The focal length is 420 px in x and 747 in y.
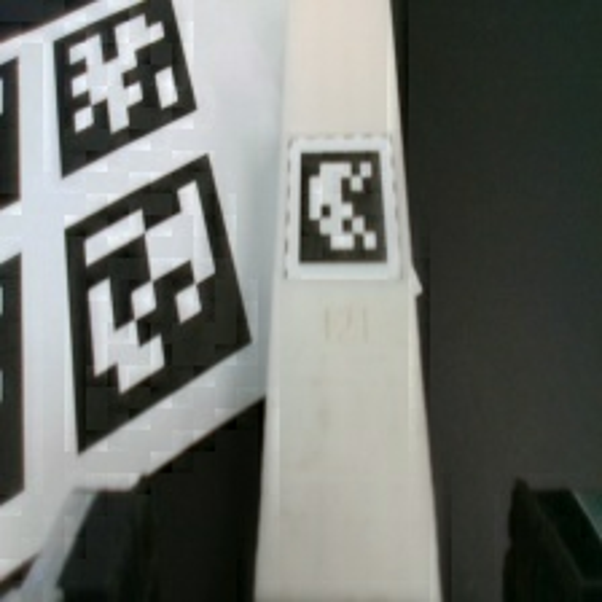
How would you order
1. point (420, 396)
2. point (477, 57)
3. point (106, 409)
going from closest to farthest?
point (420, 396), point (106, 409), point (477, 57)

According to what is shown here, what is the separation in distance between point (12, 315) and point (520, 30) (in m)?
0.188

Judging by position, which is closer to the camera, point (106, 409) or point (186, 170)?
point (106, 409)

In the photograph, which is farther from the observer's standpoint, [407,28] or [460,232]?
[407,28]

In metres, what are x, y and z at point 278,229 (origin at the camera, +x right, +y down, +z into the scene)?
(-0.006, -0.009, 0.097)

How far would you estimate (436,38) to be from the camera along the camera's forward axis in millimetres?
168

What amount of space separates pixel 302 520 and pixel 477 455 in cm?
5.7

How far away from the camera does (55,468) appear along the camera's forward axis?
0.111m

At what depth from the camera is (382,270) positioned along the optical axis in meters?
0.091

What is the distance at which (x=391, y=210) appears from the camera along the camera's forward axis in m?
0.097

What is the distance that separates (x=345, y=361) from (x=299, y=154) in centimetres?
3.5

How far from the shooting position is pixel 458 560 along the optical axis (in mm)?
100

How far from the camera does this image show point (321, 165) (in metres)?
0.103

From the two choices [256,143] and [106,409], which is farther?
[256,143]

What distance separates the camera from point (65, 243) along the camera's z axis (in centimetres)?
13.7

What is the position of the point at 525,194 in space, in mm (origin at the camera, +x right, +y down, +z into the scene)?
(72, -19, 139)

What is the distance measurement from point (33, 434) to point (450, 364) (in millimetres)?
114

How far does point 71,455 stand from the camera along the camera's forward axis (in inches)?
4.40

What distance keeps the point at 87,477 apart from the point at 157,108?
3.22 inches

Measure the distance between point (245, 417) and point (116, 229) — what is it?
2.36 inches

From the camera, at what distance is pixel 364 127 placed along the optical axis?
10.8 cm

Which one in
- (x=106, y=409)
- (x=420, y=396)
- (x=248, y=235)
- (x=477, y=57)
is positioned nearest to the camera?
(x=420, y=396)

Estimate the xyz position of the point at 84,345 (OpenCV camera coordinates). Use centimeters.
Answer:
(-6.4, 0.8, 12.3)
